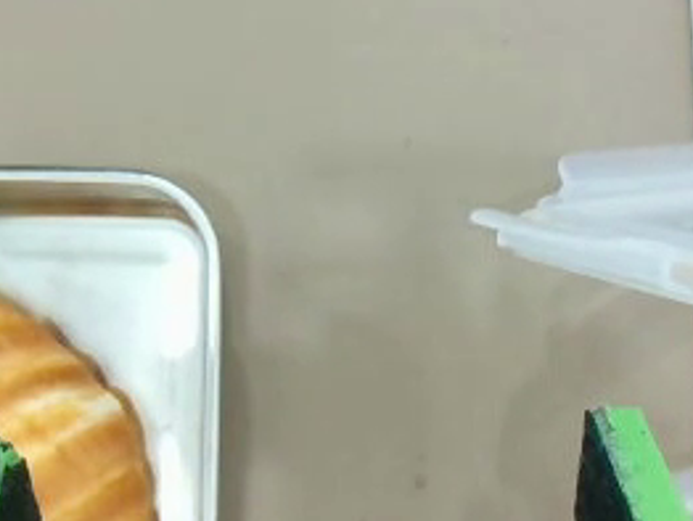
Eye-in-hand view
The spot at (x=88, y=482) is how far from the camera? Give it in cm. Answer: Around 31.0 cm.
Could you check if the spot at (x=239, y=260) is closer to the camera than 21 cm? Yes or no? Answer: No.
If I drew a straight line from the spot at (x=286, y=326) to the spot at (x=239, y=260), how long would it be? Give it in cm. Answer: Around 2.9 cm.
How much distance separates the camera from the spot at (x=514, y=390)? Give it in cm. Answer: Around 34.2 cm.
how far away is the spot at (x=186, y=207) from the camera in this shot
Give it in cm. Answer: Around 29.4 cm.
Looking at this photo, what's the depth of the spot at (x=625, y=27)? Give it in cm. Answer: Around 34.3 cm.
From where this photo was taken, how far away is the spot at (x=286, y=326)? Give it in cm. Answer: Around 34.6 cm.
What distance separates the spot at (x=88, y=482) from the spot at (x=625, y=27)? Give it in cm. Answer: Around 25.2 cm.
